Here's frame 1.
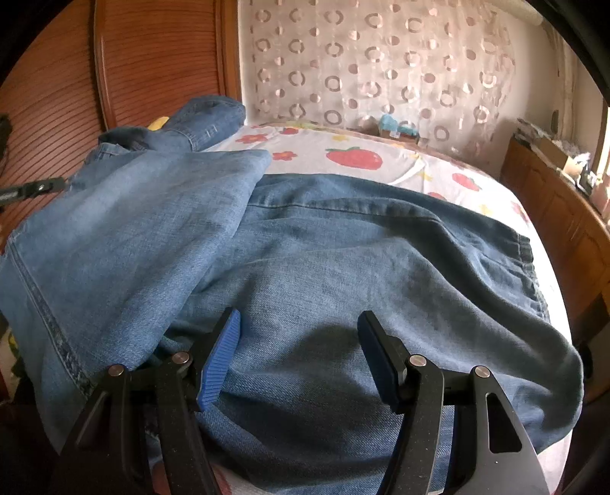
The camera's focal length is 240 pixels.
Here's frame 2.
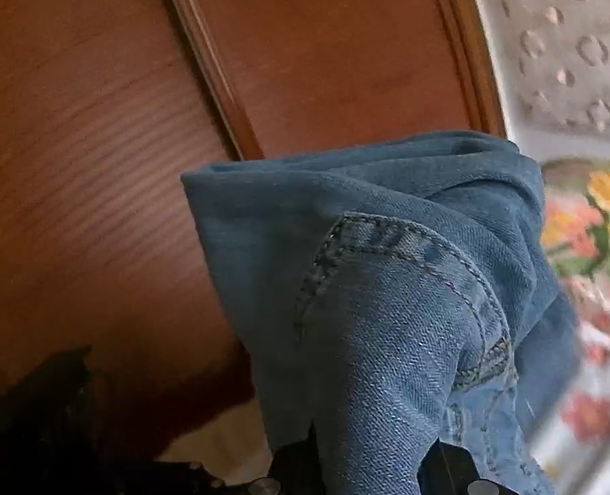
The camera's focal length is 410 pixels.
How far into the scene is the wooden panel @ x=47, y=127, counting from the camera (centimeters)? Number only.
59.5

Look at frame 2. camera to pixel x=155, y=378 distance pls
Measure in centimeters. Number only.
80.1

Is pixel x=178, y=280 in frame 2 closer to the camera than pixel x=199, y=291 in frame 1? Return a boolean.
false

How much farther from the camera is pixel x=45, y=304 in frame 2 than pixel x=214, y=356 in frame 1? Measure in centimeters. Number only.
57.6

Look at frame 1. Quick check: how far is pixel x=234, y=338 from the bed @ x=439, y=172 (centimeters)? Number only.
32.2

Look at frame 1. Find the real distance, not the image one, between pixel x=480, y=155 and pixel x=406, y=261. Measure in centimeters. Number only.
202.5

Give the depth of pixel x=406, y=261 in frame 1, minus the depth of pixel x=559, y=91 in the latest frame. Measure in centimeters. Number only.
-144.4

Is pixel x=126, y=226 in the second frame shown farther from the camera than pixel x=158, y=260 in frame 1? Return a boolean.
true

